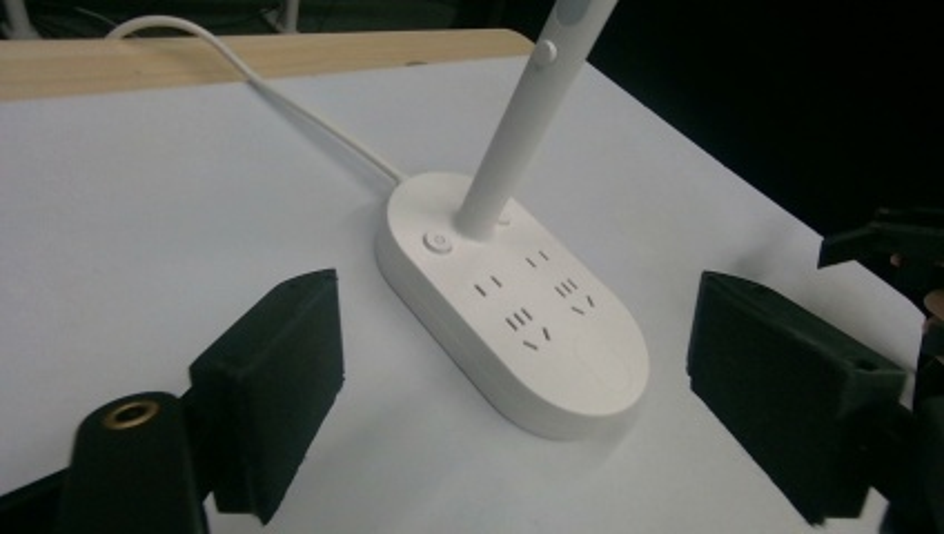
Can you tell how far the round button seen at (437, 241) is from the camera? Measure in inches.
10.3 inches

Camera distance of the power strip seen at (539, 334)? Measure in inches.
9.7 inches

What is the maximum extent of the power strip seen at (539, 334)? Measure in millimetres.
170 millimetres

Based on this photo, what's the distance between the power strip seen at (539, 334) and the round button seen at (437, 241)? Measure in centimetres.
7.4 centimetres

